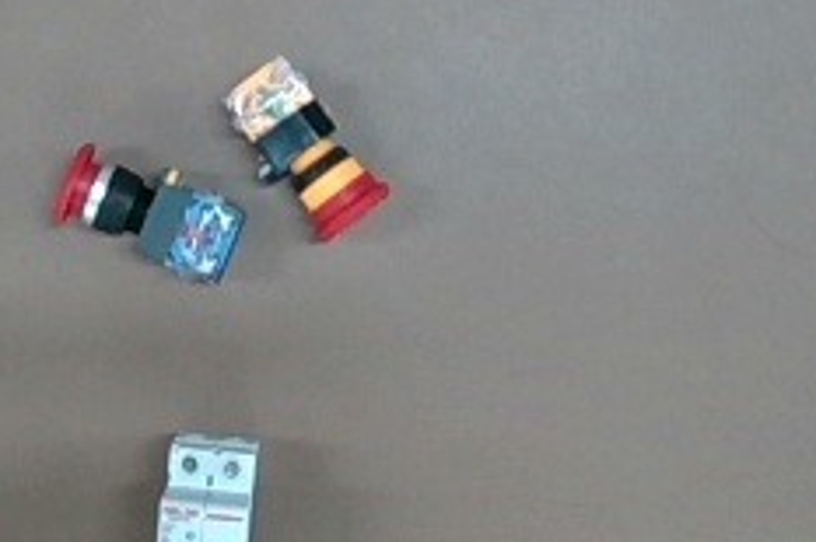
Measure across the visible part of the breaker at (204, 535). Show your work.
True size ≈ 3.8 cm
Opposite edges: (155, 531), (249, 539)
Size in the image = √((249 - 155)² + (539 - 531)²) = 94 px
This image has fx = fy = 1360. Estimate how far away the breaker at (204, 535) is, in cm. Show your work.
Distance = focal length · true size / size in the image = 1360 · 3.8 / 94 = 55.0 cm
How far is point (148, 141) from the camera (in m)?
0.601
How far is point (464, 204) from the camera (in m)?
0.600
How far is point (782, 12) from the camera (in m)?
0.599
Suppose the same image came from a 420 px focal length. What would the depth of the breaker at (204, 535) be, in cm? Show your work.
Distance = focal length · true size / size in the image = 420 · 3.8 / 94 = 17.0 cm
